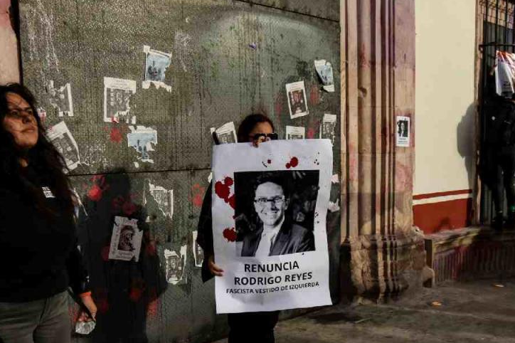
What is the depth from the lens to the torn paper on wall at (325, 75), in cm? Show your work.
Opposite edges: (321, 59), (330, 92)
Actual span parallel to the image plane ≈ 31.7 cm
Span in pixels = √((330 − 321)² + (92 − 59)²) = 34 px
Focal length ≈ 560 px
Depth = focal length × actual span ÷ span in pixels = 560 × 31.7 ÷ 34 = 522.1 cm
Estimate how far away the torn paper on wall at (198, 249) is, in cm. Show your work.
Opposite edges: (194, 230), (200, 267)
Actual span parallel to the image plane ≈ 29.0 cm
Span in pixels = √((200 − 194)² + (267 − 230)²) = 37 px
Depth = focal length × actual span ÷ span in pixels = 560 × 29.0 ÷ 37 = 438.9 cm
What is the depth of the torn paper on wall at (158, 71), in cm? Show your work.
Opposite edges: (147, 45), (146, 89)
Actual span parallel to the image plane ≈ 30.9 cm
Span in pixels = √((147 − 146)² + (89 − 45)²) = 44 px
Depth = focal length × actual span ÷ span in pixels = 560 × 30.9 ÷ 44 = 393.3 cm
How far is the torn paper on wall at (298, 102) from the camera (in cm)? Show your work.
Opposite edges: (294, 81), (299, 117)
Actual span parallel to the image plane ≈ 32.0 cm
Span in pixels = √((299 − 294)² + (117 − 81)²) = 36 px
Depth = focal length × actual span ÷ span in pixels = 560 × 32.0 ÷ 36 = 497.8 cm
